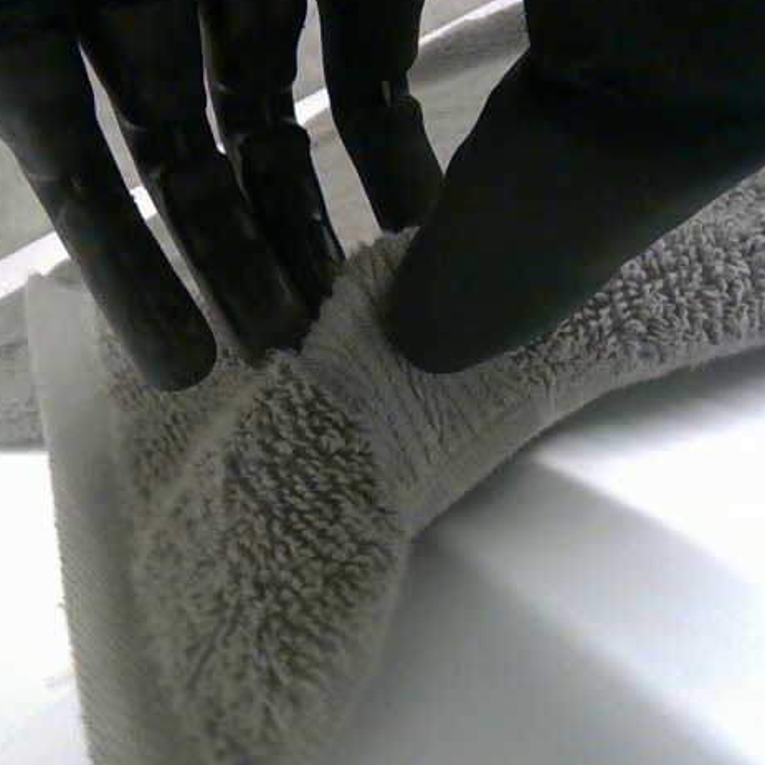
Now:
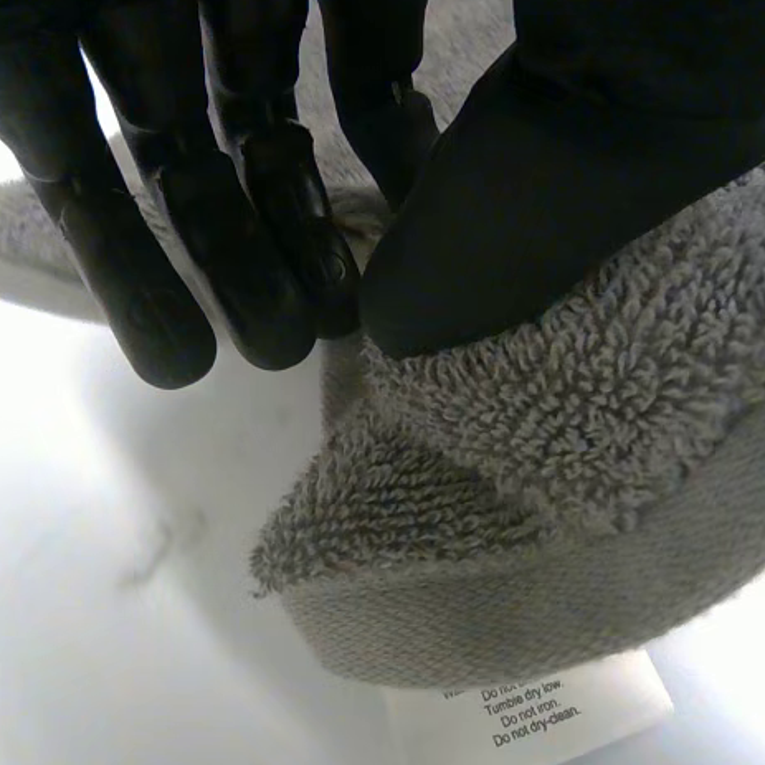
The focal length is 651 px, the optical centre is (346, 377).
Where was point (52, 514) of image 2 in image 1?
out of view
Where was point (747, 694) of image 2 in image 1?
out of view
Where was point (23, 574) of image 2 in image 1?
out of view
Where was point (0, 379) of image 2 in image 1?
out of view
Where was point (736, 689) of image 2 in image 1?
out of view
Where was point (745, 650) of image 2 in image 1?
out of view
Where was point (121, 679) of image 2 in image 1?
out of view
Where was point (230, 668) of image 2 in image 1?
out of view
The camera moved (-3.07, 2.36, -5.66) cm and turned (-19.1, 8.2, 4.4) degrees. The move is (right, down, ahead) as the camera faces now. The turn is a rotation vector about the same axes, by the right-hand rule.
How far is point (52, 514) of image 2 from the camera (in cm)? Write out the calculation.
In image 1: out of view, so can't triangulate
Estimated depth ≈ 17.8 cm
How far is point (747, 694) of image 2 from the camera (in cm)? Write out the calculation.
In image 1: out of view, so can't triangulate
Estimated depth ≈ 11.6 cm
